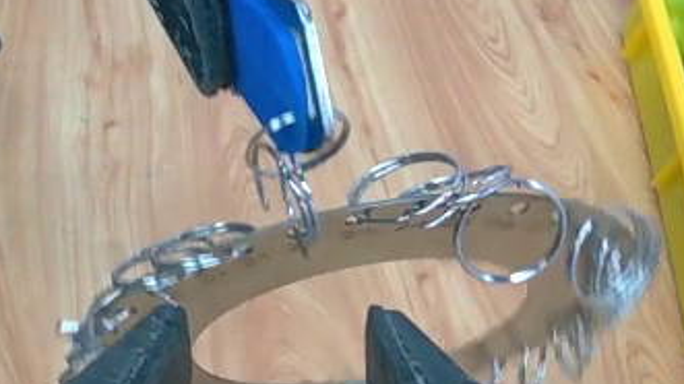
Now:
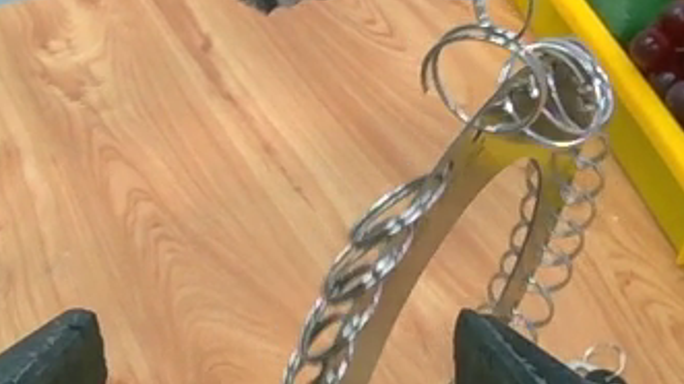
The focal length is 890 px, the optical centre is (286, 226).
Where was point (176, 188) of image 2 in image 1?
hidden
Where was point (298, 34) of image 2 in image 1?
[425, 28]
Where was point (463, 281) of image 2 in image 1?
[496, 304]
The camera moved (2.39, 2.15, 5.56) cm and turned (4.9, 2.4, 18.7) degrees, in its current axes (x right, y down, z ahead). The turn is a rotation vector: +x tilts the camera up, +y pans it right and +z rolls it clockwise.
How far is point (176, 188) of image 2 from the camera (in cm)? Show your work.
Match in image 1: hidden, so can't triangulate
Depth by eye ≈ 50.2 cm
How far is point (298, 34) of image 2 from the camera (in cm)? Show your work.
Match in image 1: (425, 28)
Lens distortion: small
Without the rotation = (425, 28) rotated by (-4.9, -2.4, -18.7) degrees = (329, 79)
Parallax in y = 79 − 34 = 45 px
Pixels from centre = 79 − 226 = -147 px
Depth = (focal length × move down − pixels from centre × move ahead) ÷ parallax = (890 × 2.15 − (-147) × 5.56) ÷ 45 = (1913.5 − (-817.32)) ÷ 45 = 2730.82 ÷ 45 = 60.7 cm
